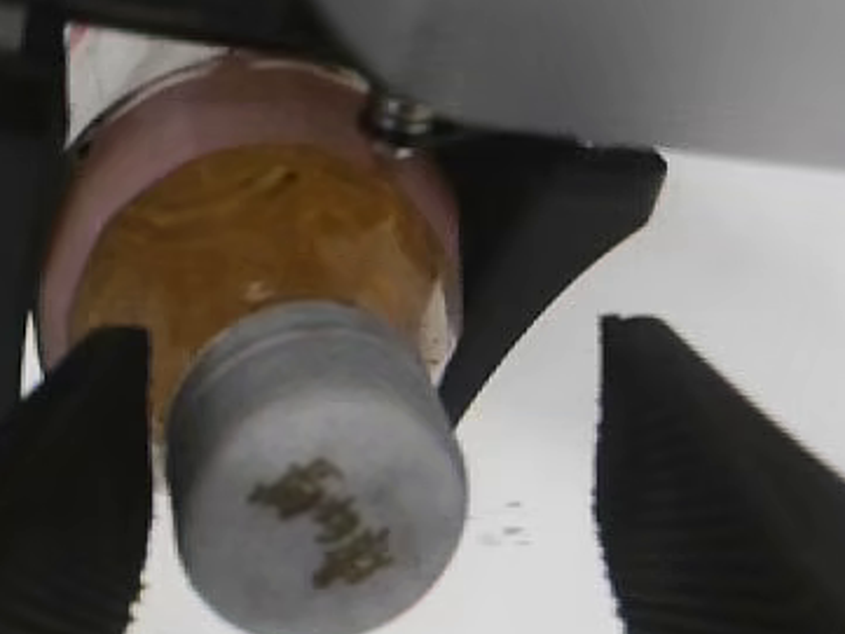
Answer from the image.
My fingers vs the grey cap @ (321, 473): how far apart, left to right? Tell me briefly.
Probably 0.2 inches left.

